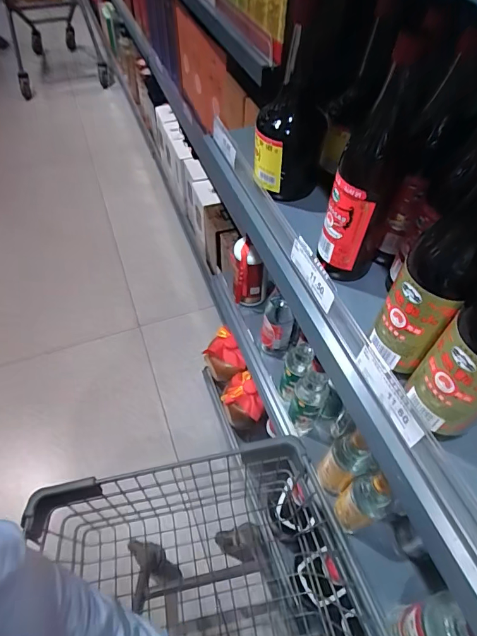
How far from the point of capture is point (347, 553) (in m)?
0.627

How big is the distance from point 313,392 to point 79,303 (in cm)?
121.2

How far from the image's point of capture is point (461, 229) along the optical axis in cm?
30.9

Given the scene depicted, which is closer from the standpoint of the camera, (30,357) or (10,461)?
(10,461)

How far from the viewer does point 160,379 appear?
137.8cm

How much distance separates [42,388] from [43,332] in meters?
0.236

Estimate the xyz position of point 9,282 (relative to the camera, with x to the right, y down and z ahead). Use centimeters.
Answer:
(-95.5, -14.6, 173.3)

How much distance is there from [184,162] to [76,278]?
0.643m

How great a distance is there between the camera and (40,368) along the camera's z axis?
56.31 inches

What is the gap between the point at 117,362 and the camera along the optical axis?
4.733 ft

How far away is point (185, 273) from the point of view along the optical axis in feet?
5.430

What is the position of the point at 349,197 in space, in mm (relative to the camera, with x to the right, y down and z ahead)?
(113, -123, 426)

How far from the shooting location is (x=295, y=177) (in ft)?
1.905

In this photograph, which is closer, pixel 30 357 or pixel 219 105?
pixel 219 105

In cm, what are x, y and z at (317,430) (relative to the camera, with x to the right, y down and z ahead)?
(14.4, 20.6, 75.2)

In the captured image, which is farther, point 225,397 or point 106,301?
point 106,301

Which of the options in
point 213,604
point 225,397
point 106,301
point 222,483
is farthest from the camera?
point 106,301

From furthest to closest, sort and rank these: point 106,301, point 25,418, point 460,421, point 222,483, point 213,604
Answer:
point 106,301
point 25,418
point 213,604
point 222,483
point 460,421

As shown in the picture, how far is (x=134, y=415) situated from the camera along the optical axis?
4.347ft

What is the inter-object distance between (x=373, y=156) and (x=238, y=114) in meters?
0.642

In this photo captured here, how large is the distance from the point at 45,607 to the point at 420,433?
0.333m

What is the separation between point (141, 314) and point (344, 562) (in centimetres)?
113.7

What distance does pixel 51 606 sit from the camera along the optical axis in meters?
0.310
